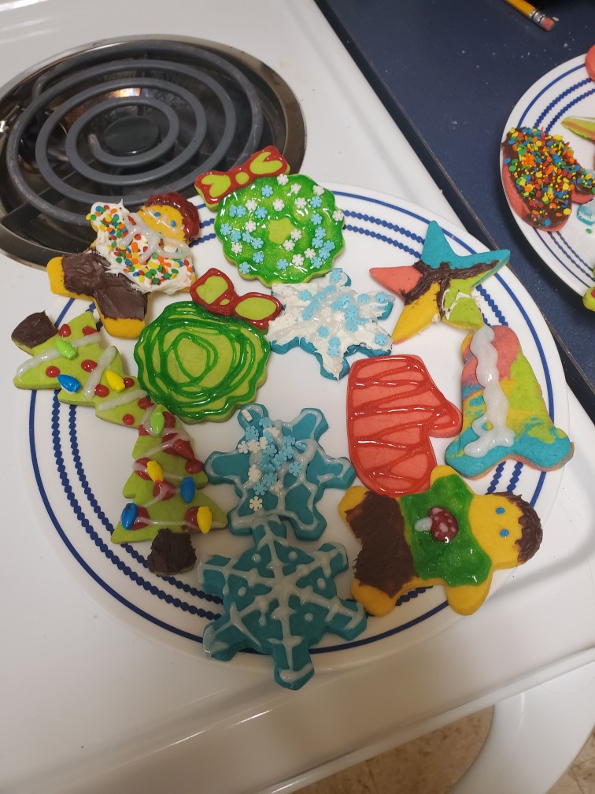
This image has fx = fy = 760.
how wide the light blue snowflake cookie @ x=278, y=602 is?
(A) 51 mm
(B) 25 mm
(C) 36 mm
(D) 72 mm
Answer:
D
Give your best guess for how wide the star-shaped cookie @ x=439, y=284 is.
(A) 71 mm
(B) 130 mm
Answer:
A
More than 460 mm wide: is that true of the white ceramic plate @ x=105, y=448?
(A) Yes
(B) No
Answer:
B
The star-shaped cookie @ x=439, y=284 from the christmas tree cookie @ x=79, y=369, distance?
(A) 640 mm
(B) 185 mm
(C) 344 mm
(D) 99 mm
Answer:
B
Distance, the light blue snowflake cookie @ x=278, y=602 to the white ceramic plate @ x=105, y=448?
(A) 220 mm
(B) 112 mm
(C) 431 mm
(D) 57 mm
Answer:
B
